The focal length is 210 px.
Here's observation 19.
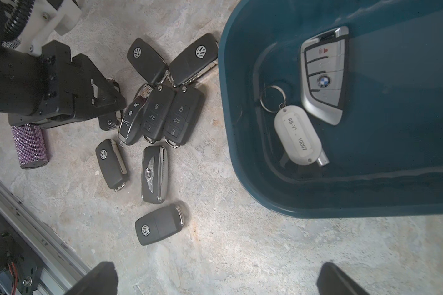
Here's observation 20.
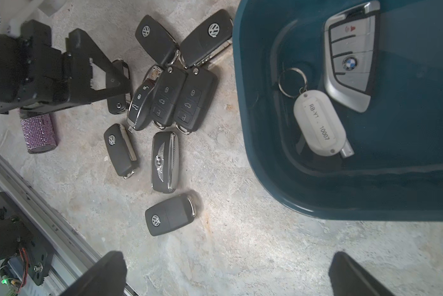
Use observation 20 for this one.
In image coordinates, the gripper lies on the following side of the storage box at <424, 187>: left.
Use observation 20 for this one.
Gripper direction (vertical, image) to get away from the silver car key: down.
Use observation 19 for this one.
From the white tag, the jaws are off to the left as seen in the photo.
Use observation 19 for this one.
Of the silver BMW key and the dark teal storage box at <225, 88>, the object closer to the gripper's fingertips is the dark teal storage box.
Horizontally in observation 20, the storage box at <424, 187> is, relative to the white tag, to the right.
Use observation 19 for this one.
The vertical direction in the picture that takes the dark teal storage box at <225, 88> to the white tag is down.
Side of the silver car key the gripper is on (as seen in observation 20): left
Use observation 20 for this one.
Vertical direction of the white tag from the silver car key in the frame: down
